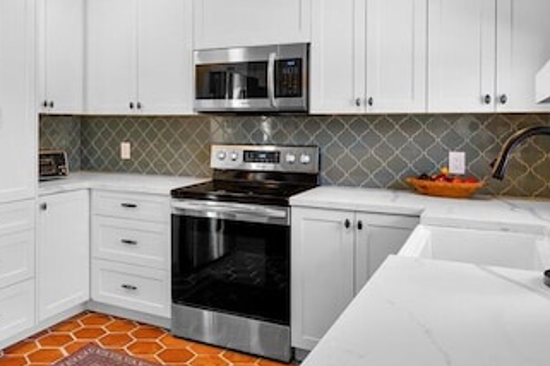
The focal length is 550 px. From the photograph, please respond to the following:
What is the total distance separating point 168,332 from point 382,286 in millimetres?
2358

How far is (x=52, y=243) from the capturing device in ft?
10.4

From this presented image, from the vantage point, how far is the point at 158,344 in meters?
3.17

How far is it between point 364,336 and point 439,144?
98.8 inches

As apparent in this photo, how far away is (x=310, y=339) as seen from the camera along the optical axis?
3015 mm

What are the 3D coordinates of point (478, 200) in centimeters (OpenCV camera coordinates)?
(100, 8, 303)

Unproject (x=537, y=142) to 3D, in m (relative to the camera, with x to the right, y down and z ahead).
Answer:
(1.34, -0.22, 3.17)

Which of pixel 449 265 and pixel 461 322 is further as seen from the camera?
pixel 449 265

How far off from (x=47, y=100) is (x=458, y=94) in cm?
244

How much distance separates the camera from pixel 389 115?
3.38 m

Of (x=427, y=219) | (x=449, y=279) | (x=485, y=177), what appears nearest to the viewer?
(x=449, y=279)

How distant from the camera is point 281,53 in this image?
3.22 m

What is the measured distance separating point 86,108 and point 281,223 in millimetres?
1740

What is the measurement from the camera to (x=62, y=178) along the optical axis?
3.72 meters

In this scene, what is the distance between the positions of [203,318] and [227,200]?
2.31ft

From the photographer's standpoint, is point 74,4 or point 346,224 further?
point 74,4

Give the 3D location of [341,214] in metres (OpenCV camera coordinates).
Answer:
(0.32, 0.15, 2.90)

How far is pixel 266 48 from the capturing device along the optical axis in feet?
10.6

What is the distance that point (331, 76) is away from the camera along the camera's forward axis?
3.17 meters

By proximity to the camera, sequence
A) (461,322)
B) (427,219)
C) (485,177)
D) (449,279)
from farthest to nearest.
(485,177) > (427,219) > (449,279) > (461,322)

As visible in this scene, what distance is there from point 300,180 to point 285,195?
476 millimetres

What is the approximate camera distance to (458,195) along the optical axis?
3.08 metres

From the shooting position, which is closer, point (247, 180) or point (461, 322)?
point (461, 322)
